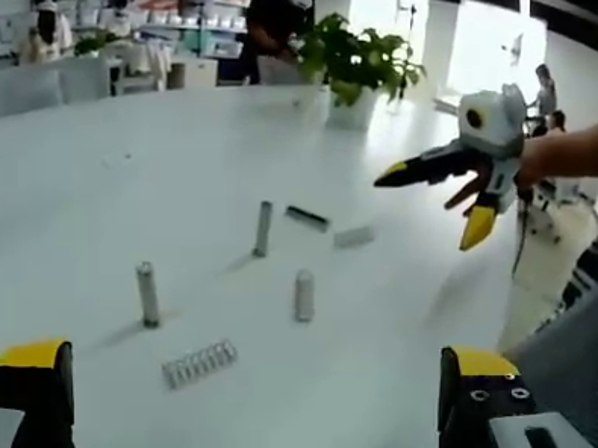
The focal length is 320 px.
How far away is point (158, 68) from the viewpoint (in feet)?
7.704

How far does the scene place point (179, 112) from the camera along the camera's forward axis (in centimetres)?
79.7

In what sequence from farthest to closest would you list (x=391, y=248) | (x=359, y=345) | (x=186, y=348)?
(x=391, y=248)
(x=359, y=345)
(x=186, y=348)

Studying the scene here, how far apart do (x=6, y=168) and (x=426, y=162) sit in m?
0.663

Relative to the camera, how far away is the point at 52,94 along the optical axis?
0.764 m

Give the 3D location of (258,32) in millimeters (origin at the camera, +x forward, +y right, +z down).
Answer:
(1331, -177, -912)

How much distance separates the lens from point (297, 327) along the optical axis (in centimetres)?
25.2

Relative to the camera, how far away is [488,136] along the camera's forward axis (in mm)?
296

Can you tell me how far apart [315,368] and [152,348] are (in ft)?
0.395

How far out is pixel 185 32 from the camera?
3.723m

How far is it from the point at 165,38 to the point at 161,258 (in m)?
4.761

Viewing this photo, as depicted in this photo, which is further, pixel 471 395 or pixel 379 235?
pixel 379 235

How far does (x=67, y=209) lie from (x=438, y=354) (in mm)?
437

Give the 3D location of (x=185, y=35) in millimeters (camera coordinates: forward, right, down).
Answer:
(3680, -1522, -2599)

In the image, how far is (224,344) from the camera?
0.731 feet

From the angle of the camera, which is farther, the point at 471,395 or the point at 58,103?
the point at 58,103

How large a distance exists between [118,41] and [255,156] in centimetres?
336.9

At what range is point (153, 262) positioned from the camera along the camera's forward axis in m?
0.286

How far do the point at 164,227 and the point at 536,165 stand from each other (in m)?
0.442

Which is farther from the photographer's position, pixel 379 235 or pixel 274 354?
pixel 379 235

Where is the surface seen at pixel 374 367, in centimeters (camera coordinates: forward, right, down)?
(22.8, 6.0, 11.1)

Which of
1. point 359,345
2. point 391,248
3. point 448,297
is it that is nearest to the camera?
point 359,345

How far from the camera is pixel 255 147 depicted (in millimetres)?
616
